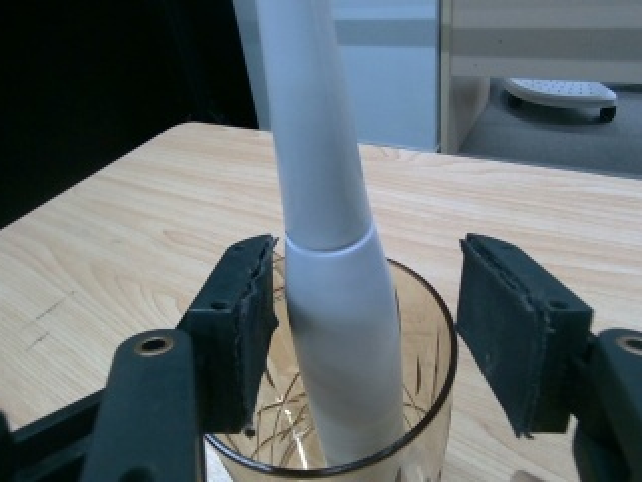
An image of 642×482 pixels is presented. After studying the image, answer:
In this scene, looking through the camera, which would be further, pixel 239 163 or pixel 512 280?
pixel 239 163

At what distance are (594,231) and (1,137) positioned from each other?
121.5 centimetres

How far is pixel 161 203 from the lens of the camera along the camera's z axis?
15.65 inches

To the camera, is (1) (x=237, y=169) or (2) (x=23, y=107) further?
(2) (x=23, y=107)

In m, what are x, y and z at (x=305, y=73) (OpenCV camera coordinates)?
(-0.002, -0.024, 0.062)

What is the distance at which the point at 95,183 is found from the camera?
448 mm

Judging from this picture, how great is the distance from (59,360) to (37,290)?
8.5 cm

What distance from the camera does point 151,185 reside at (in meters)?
0.425

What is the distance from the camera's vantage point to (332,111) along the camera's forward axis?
0.065m

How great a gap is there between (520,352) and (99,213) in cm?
40.3

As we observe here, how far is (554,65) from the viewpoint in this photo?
1.086m

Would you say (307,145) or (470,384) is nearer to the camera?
(307,145)

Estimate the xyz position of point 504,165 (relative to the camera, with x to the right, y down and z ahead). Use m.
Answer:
(0.154, -0.063, 0.360)

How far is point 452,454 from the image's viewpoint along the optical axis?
18.9 cm

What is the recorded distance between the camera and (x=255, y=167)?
42.3cm

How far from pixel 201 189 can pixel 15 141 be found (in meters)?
0.921

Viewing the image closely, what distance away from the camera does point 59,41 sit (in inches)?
43.30
